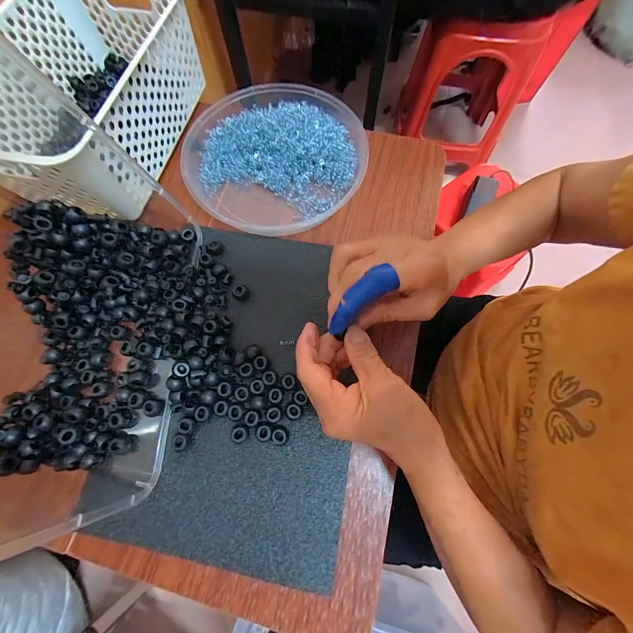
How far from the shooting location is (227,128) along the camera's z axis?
14.99 inches

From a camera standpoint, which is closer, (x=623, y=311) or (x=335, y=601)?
(x=623, y=311)

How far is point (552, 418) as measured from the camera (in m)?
0.229

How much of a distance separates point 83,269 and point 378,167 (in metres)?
0.382

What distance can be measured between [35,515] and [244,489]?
205 millimetres

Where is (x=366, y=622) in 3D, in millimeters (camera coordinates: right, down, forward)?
(43, 267, 243)

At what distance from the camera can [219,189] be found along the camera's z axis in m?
0.381

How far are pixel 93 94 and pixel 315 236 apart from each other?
389mm

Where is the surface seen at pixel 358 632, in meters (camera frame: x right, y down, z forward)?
(0.036, 0.271, 0.239)

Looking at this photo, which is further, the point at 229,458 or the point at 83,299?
the point at 83,299

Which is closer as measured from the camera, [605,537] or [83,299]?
[605,537]

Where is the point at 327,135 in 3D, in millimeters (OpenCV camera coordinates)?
(15, -240, 370)

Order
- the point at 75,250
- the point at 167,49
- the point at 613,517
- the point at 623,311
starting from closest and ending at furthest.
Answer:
the point at 613,517 → the point at 623,311 → the point at 75,250 → the point at 167,49

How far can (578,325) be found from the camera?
0.227m

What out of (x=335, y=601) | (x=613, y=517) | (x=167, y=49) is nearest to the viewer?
(x=613, y=517)

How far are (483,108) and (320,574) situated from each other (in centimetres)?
146.9

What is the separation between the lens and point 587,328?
0.723ft

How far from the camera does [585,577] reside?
7.07 inches

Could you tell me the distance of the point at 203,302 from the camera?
0.316 metres

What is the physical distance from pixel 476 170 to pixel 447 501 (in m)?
0.766

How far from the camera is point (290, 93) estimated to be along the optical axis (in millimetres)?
396

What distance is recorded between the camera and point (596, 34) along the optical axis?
1.229 meters

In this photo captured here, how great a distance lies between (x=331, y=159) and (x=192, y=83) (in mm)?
239
